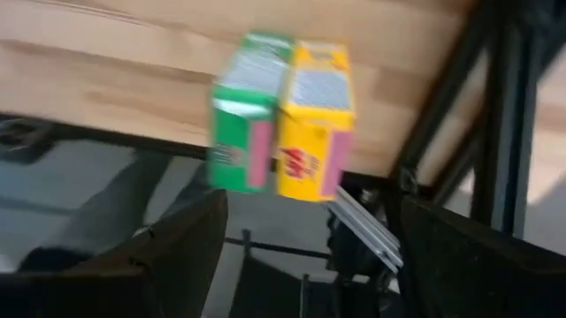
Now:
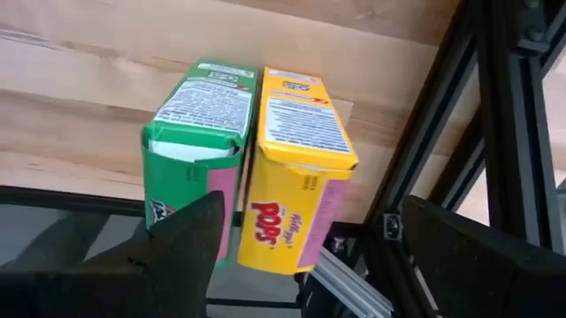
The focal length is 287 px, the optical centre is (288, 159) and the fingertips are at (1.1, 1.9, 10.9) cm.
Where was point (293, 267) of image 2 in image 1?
[317, 196]
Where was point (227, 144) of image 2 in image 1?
[265, 104]
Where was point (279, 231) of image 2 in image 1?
[304, 170]
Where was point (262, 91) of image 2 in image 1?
[293, 61]
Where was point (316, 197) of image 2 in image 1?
[326, 145]
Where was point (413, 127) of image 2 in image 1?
[435, 91]
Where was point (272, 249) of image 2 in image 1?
[301, 183]
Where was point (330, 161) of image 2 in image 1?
[335, 117]
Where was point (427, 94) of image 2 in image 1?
[448, 60]
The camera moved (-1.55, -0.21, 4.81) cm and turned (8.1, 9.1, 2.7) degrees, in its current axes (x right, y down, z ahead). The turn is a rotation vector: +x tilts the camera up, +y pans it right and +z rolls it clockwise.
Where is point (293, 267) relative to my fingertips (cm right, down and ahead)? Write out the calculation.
Match in image 1: (317, 196)
Lens distortion: small
Corrected for the turn = (317, 196) rotated by (-8.1, -9.1, -2.7) degrees = (274, 238)
Disparity in y = 238 - 267 = -29 px
Pixels from centre = 238 - 159 = 79 px
Depth = (focal length * move down - pixels from centre * move ahead) / disparity = (287 * (-0.21) - 79 * 4.81) / (-29) = (-60.27 - 379.99) / (-29) = -440.26 / (-29) = 15.2 cm
Right of the camera = (x - centre x) * depth / focal length = (293 - 288) * 15.2 / 287 = 0.3 cm
Down from the camera = (y - centre y) * depth / focal length = (267 - 159) * 15.2 / 287 = 5.7 cm
From the fingertips = (right, down, depth) - fingertips = (0.3, 5.7, 15.2) - (1.1, 1.9, 10.9) = (-0.8, 3.8, 4.3) cm
Between the fingers? no
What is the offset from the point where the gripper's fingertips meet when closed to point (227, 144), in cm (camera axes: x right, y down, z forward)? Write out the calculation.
Match in image 1: (265, 104)
Lens distortion: small
Corrected for the turn = (265, 104) rotated by (-8.1, -9.1, -2.7) degrees = (217, 147)
Disparity in x = 217 - 227 = -10 px
Pixels from centre = 217 - 288 = -71 px
Depth = (focal length * move right - pixels from centre * move ahead) / disparity = (287 * (-1.55) - (-71) * 4.81) / (-10) = (-444.85 - (-341.51)) / (-10) = -103.34 / (-10) = 10.3 cm
Right of the camera = (x - centre x) * depth / focal length = (227 - 288) * 10.3 / 287 = -2.2 cm
Down from the camera = (y - centre y) * depth / focal length = (144 - 159) * 10.3 / 287 = -0.5 cm
From the fingertips = (right, down, depth) - fingertips = (-2.2, -0.5, 10.3) - (1.1, 1.9, 10.9) = (-3.3, -2.4, -0.6) cm
Between the fingers? no
